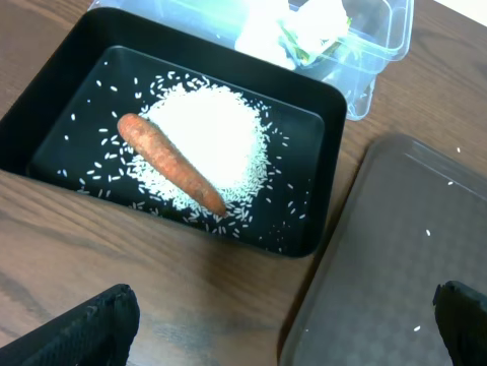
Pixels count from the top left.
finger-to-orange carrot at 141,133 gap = 25 cm.
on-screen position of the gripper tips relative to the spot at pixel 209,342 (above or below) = Above.
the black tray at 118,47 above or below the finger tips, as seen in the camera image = Above.
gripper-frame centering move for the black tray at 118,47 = Left 18 cm and up 5 cm.
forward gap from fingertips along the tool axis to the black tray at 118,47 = 31 cm.
